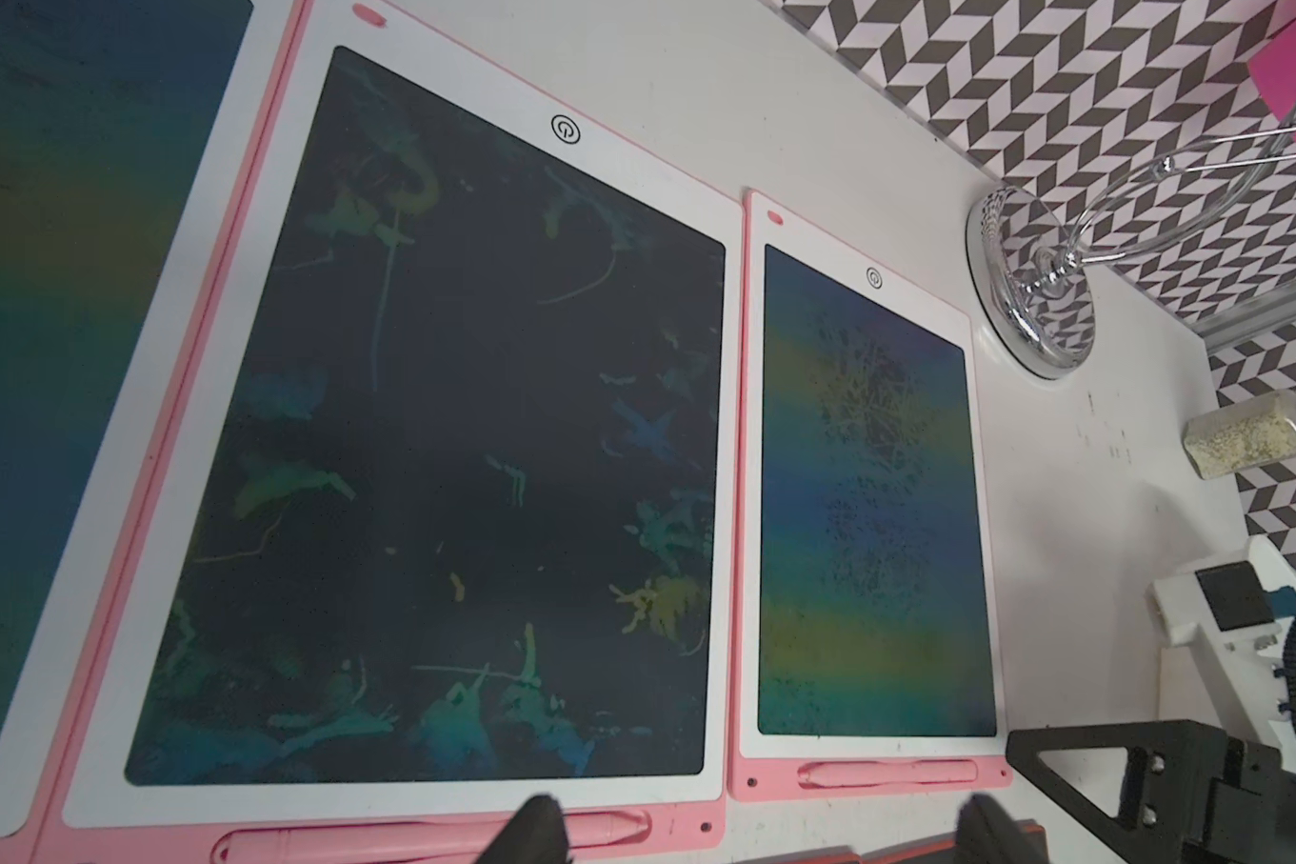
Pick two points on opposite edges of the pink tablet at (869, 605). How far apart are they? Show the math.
Physical span ≈ 28.6 cm
Edge pixels: (869, 259), (869, 793)
Span in pixels = 793 - 259 = 534 px
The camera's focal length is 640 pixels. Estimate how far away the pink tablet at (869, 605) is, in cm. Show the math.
Distance from the camera = focal length × physical span / span in pixels = 640 × 28.6 / 534 = 34.3 cm
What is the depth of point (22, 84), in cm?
18.5
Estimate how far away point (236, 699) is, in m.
0.178
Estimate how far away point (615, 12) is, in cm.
33.2
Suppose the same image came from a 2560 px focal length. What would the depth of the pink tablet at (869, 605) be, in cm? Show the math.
Distance from the camera = focal length × physical span / span in pixels = 2560 × 28.6 / 534 = 137.1 cm
